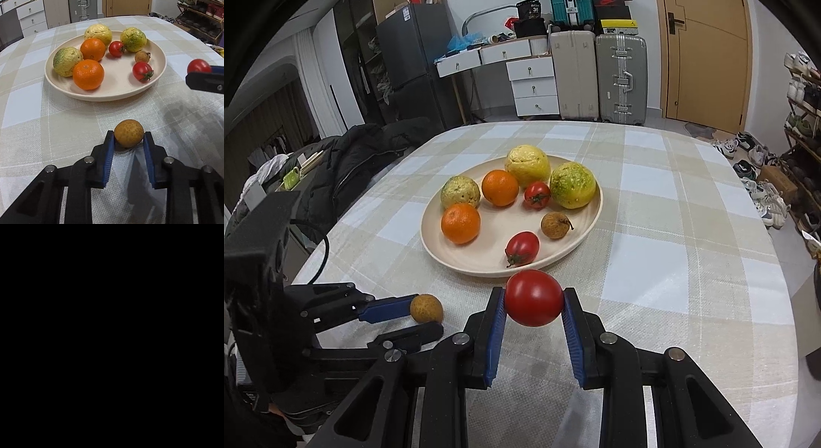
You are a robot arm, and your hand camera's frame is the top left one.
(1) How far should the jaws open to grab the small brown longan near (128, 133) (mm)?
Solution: around 26 mm
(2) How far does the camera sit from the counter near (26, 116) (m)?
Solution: around 0.137 m
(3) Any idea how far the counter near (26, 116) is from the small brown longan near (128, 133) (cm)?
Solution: around 14.3 cm
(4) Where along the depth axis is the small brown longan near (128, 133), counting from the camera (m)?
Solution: around 0.108 m
